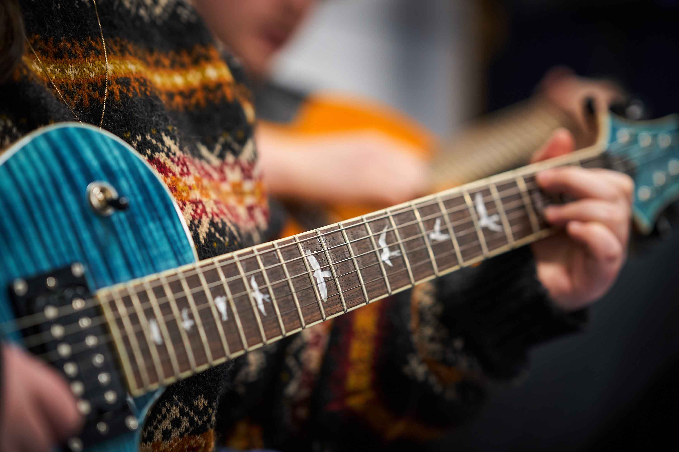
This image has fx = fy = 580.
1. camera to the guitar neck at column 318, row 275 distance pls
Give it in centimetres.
33.4 centimetres
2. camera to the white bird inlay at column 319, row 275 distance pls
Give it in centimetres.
33.5 centimetres
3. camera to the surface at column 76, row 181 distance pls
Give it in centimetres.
28.4 centimetres
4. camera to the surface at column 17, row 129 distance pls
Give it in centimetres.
29.0 centimetres
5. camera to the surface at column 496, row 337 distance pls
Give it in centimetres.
50.0 centimetres
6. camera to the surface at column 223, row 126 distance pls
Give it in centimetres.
39.5 centimetres
